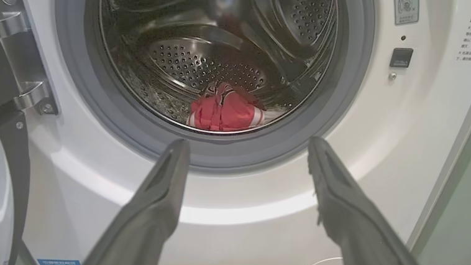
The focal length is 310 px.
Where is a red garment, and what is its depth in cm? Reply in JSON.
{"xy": [224, 112], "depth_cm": 50.3}
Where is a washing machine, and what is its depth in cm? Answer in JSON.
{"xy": [337, 3], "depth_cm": 32.6}
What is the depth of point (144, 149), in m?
0.39
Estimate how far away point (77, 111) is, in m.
0.35
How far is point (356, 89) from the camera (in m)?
0.36
